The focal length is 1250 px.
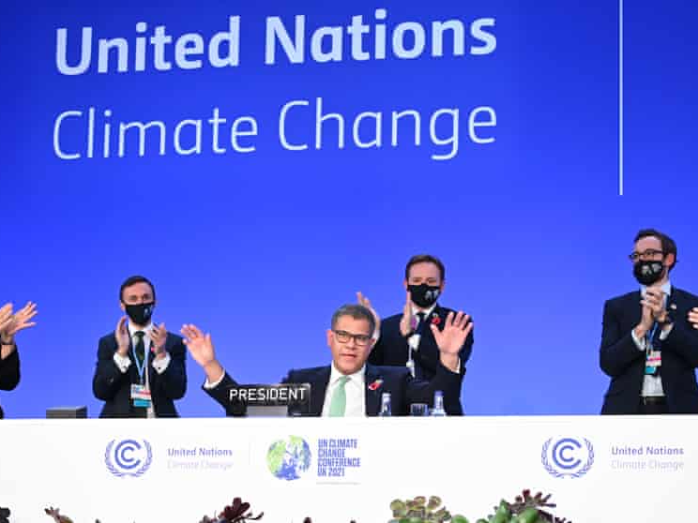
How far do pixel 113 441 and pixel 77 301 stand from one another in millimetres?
3075

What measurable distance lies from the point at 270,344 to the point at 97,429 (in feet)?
8.82

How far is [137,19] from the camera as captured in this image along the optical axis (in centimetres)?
640

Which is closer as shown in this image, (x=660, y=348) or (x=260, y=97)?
(x=660, y=348)

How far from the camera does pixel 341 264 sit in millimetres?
6098

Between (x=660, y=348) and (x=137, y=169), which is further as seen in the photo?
(x=137, y=169)

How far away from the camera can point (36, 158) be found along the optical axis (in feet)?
21.3

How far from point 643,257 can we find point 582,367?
82 cm

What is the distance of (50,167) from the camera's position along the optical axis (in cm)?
645

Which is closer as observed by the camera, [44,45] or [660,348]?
[660,348]

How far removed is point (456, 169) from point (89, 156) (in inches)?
74.8

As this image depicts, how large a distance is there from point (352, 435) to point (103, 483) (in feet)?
2.30

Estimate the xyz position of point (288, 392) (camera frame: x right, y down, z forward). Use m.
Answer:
(-0.18, 0.39, 3.76)

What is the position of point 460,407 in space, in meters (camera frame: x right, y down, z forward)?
(0.43, 0.57, 4.86)

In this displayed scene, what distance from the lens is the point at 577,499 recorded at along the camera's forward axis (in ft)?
10.1

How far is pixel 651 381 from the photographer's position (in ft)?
16.4

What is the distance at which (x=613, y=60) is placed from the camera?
19.1 feet

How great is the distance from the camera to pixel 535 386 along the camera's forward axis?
581 centimetres

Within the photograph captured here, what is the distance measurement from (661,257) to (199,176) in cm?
237

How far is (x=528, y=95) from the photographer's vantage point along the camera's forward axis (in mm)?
5900

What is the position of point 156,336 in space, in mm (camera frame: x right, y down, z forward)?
(-820, 321, 5331)
